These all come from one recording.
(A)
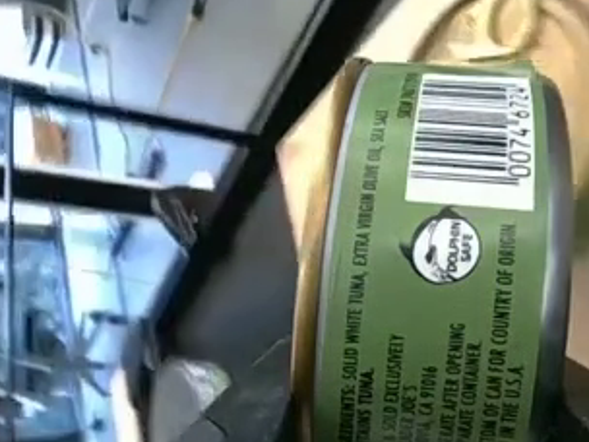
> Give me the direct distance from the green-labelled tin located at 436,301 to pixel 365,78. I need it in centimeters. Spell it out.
four centimetres
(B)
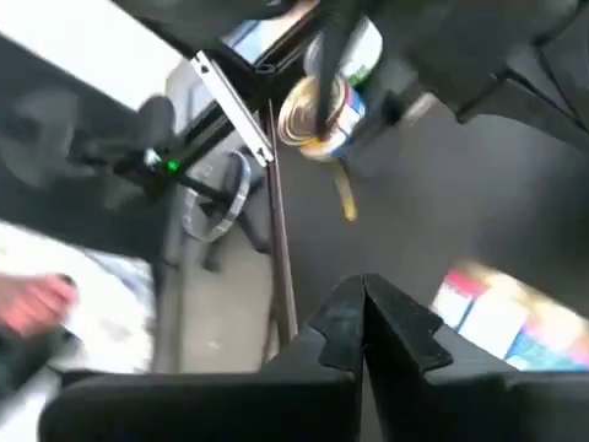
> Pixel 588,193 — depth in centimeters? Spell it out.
twenty-three centimetres
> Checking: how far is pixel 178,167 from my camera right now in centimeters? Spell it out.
sixty-five centimetres
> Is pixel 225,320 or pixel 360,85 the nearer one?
pixel 360,85
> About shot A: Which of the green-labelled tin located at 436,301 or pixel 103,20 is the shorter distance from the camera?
the green-labelled tin located at 436,301
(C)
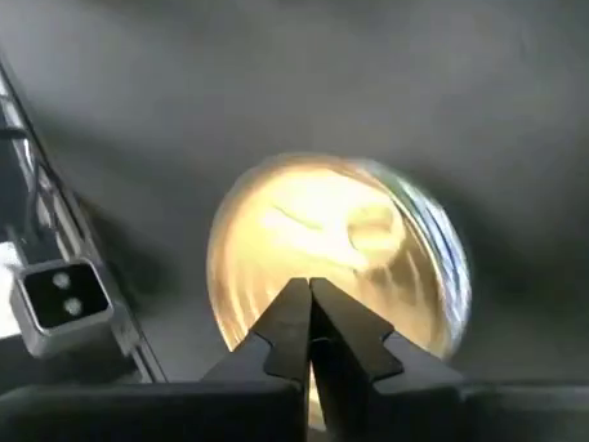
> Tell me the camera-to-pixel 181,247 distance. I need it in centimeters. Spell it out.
twenty-two centimetres
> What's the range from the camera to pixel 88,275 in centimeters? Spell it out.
twenty-five centimetres
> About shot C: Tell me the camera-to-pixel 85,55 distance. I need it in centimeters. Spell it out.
twenty-five centimetres
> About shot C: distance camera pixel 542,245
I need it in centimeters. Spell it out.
twelve centimetres
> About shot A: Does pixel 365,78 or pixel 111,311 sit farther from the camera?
pixel 111,311
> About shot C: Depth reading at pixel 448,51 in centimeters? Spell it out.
thirteen centimetres
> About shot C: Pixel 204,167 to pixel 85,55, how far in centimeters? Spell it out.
thirteen centimetres
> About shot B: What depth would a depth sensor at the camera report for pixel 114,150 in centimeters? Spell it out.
sixty-three centimetres
